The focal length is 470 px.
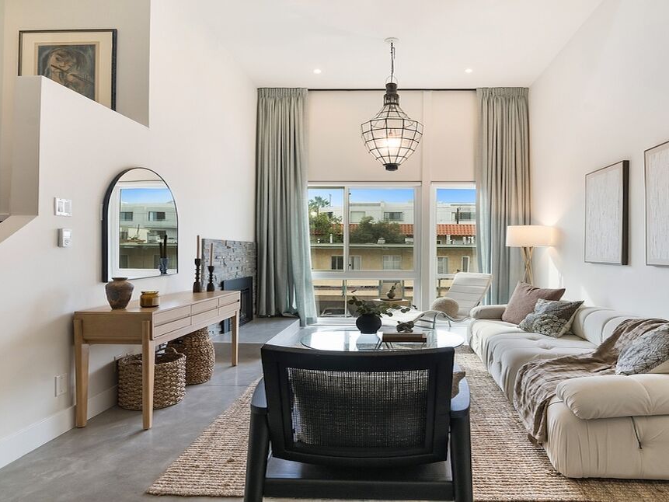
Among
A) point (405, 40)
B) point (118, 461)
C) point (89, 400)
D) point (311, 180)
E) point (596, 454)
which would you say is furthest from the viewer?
point (311, 180)

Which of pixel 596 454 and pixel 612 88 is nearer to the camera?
pixel 596 454

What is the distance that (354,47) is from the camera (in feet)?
16.1

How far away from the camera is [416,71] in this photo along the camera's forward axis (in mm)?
5451

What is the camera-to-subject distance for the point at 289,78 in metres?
5.93

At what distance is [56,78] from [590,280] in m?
4.65

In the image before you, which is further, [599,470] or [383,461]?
[599,470]

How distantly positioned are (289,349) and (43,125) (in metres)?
2.17

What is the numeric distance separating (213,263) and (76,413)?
2.10m

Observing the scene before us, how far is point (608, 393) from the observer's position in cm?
194

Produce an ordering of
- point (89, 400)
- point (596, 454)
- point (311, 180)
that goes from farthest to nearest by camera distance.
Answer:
point (311, 180), point (89, 400), point (596, 454)

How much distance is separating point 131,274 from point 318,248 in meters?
3.23

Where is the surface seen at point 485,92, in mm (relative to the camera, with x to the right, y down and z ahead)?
(1935, -2019, 5855)

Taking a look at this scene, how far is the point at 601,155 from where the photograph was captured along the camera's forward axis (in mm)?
3808

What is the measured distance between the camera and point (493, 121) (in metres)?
5.83

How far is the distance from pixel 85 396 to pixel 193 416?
596 millimetres

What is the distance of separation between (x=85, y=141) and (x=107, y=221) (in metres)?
0.50

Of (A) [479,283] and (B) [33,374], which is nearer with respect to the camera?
(B) [33,374]

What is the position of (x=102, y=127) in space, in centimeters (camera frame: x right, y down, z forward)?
(-143, -77, 310)

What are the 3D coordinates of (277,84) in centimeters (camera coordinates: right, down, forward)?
(-71, -213, 615)

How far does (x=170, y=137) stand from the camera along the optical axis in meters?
3.98

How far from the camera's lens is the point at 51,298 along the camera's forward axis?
2.72 meters

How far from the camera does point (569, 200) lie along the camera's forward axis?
4573 mm
